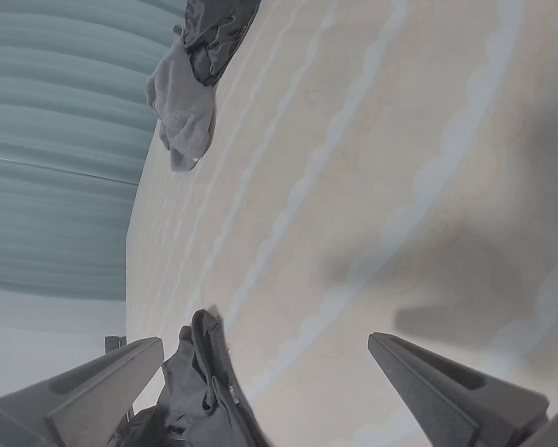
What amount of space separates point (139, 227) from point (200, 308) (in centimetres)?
79.3

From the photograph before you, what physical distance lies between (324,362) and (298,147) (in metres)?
0.16

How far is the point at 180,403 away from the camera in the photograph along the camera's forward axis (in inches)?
10.52

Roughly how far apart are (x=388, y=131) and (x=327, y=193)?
0.05 meters

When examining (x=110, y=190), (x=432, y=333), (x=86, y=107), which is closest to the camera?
(x=432, y=333)

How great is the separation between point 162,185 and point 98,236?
5.404 ft

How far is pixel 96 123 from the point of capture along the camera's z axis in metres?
1.13

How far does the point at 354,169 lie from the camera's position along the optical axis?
0.14 m

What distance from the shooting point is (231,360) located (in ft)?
0.69

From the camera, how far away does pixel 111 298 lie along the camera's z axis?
216.4 cm

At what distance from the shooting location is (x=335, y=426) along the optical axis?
11.1 centimetres

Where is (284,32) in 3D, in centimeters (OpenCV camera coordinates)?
(1.1, -22.4, 21.9)

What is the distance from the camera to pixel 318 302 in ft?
0.47

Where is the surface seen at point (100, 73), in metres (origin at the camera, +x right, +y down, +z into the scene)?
(-1.051, -0.914, 0.961)

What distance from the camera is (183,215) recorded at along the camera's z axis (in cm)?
37.9

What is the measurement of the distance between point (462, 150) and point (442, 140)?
0.037 ft

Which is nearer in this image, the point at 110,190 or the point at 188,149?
the point at 188,149

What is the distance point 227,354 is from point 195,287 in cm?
11.5

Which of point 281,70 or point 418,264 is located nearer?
point 418,264

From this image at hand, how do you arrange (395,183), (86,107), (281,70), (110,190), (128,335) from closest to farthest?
(395,183) → (281,70) → (128,335) → (86,107) → (110,190)

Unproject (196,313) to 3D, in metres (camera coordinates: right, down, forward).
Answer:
(-0.095, 0.105, 0.244)

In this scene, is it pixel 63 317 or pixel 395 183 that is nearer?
pixel 395 183

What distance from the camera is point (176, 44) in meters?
0.33
